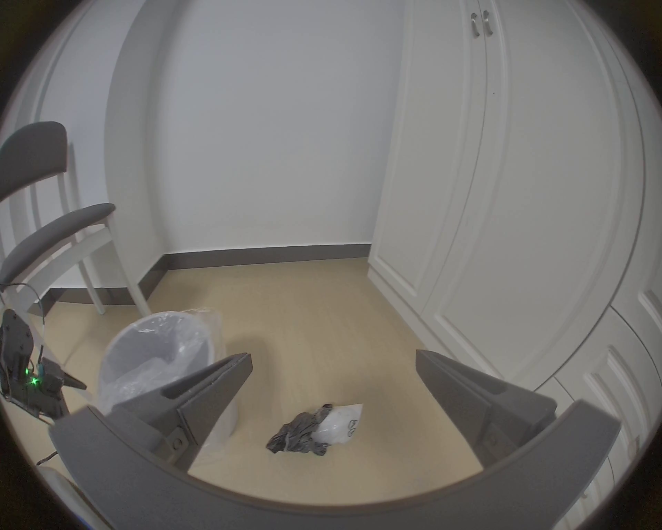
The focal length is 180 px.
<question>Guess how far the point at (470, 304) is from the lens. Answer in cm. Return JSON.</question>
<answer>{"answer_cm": 39.2}</answer>
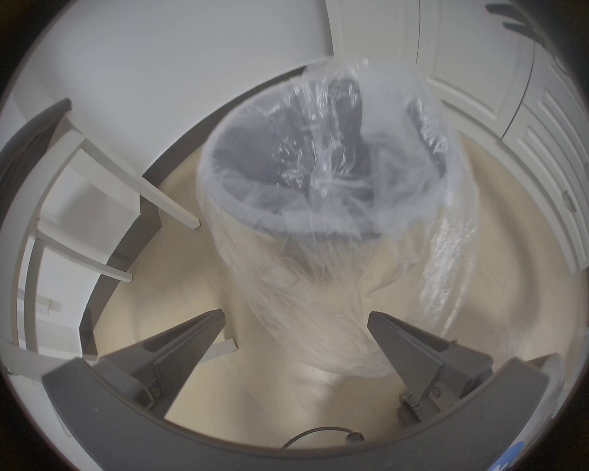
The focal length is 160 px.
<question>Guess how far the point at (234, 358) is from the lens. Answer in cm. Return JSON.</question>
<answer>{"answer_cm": 26.3}</answer>
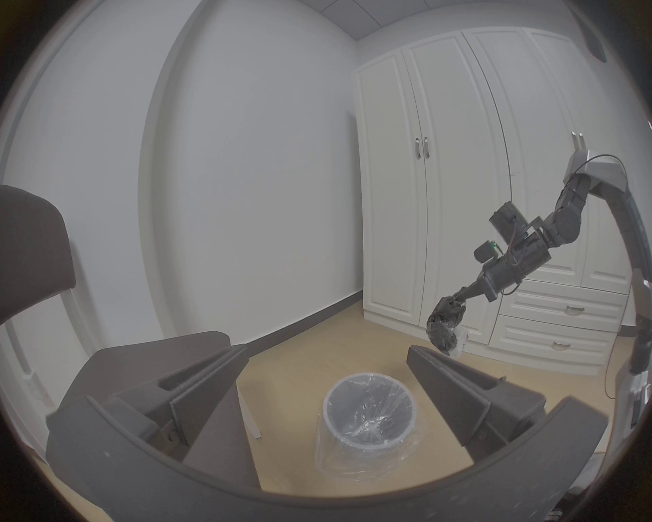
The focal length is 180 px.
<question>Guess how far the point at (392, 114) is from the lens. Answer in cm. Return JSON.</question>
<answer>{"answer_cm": 77.5}</answer>
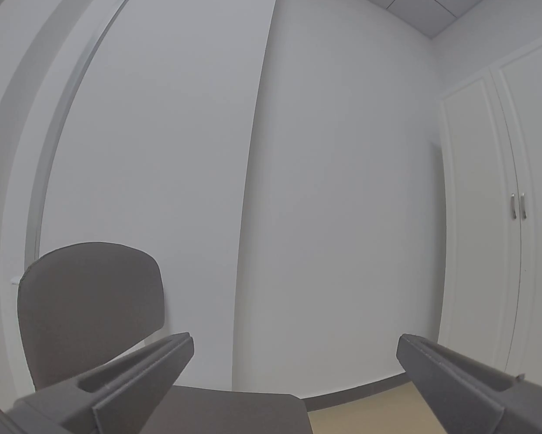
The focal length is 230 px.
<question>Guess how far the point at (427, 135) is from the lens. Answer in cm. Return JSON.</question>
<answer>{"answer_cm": 128.8}</answer>
